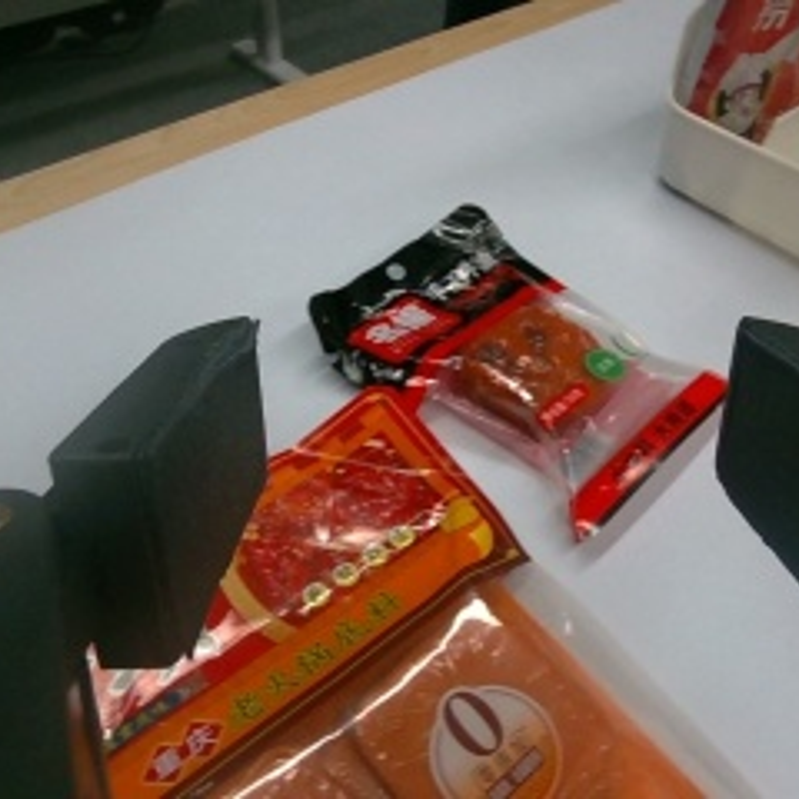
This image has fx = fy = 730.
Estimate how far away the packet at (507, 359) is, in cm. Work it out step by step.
Actual size ~ 15.3 cm
Edges: (375, 267), (659, 466)
Apparent size = sqrt((659 - 375)**2 + (466 - 267)**2) = 347 px
Distance from the camera = focal length * actual size / apparent size = 730 * 15.3 / 347 = 32.2 cm
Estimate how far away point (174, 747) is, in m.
0.195
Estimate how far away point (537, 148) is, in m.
0.438
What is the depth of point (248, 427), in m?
0.100
